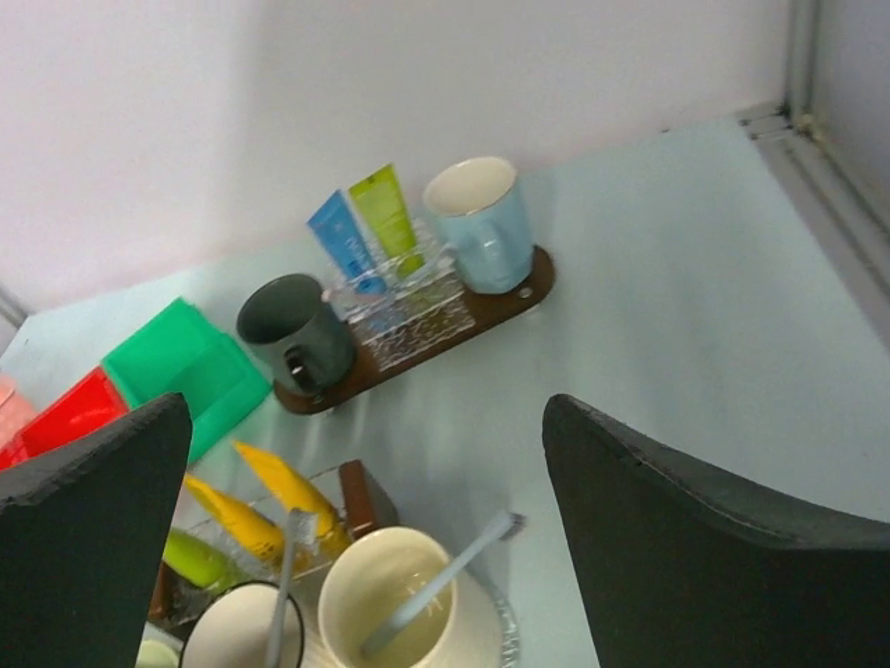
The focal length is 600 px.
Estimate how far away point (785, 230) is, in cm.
51.7
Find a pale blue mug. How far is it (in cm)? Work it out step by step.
Location: (472, 198)
Edge pixels: (464, 162), (496, 294)
Size in the image = √((496 − 464)² + (294 − 162)²) = 136 px
Real size ≈ 12.5 cm
Distance from the camera = focal length × real size ÷ size in the image = 600 × 12.5 ÷ 136 = 55.1 cm
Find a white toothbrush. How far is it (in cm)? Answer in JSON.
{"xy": [505, 525], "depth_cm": 31.1}
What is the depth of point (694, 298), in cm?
50.7
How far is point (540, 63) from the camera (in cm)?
66.4
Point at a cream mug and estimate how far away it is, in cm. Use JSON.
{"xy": [383, 569], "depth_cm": 39.9}
